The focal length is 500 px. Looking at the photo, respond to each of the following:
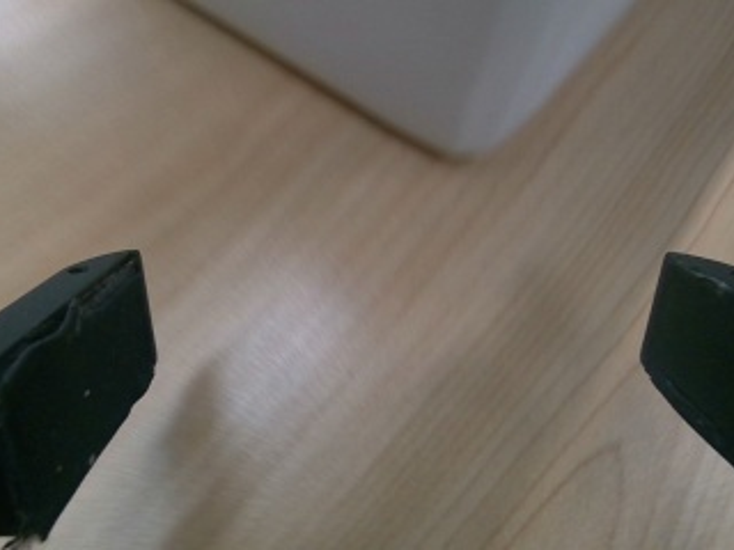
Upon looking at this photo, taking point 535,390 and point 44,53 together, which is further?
point 44,53

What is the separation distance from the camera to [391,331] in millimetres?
125

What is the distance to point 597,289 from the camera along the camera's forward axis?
0.13m

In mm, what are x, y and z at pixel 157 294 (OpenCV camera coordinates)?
(-53, 5, 126)

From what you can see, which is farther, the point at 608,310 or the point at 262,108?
the point at 262,108

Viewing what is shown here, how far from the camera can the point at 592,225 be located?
0.14m

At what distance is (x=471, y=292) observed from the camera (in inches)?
5.13

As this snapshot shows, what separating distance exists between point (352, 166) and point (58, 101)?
0.09m

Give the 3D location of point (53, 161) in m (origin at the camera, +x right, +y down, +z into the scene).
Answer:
(-0.089, -0.032, 0.141)

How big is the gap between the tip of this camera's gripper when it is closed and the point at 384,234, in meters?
0.03

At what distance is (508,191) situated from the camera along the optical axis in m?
0.14

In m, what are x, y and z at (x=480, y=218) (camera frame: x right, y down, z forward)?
(0.032, -0.016, 0.140)

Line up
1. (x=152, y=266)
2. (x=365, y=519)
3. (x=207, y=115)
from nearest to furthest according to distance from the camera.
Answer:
(x=365, y=519)
(x=152, y=266)
(x=207, y=115)

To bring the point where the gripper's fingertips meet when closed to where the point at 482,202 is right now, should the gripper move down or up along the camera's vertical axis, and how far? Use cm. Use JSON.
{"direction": "up", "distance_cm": 2.3}

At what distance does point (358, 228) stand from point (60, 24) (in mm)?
125

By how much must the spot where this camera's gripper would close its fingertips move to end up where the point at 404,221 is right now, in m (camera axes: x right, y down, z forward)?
(0.001, -0.017, 0.027)

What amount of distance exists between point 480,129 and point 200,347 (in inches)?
3.60

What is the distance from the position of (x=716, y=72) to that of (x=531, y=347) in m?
0.13

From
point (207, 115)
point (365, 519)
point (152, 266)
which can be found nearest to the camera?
point (365, 519)

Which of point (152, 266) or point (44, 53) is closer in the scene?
point (152, 266)

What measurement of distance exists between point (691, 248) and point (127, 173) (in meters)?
0.16

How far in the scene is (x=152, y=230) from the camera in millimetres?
133

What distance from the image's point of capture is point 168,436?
0.364 feet

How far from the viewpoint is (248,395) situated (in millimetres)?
116

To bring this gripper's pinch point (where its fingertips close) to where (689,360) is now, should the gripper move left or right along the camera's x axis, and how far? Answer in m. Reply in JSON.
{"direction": "right", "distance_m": 0.041}

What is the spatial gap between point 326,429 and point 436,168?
80 millimetres

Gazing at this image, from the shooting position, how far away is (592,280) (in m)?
0.13
